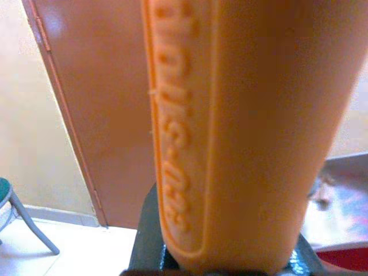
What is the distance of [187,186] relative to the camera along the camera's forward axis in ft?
0.201

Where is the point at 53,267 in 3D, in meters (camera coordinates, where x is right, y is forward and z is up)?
(-0.554, 0.946, -0.528)

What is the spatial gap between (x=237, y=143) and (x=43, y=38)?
969 mm

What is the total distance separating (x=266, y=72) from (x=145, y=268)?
0.192ft

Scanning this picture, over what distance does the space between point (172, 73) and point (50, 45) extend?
0.943 meters

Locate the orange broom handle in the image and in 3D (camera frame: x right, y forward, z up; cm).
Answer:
(230, 132), at (0.9, 5.1, 0.1)

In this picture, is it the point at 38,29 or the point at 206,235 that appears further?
the point at 38,29

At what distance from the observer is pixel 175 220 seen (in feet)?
0.220

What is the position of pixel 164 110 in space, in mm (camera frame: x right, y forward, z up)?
(-6, 58, 7)

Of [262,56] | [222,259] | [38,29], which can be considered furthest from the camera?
[38,29]

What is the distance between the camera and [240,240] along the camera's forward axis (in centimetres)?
6.1

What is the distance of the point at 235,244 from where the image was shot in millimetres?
62

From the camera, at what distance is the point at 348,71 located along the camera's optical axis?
0.151ft

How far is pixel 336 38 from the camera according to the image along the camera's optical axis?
4.2 centimetres

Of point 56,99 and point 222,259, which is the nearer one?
point 222,259

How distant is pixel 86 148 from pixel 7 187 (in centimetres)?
30.1

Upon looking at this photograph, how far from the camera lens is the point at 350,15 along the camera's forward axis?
41 mm

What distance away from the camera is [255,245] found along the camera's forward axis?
61 millimetres
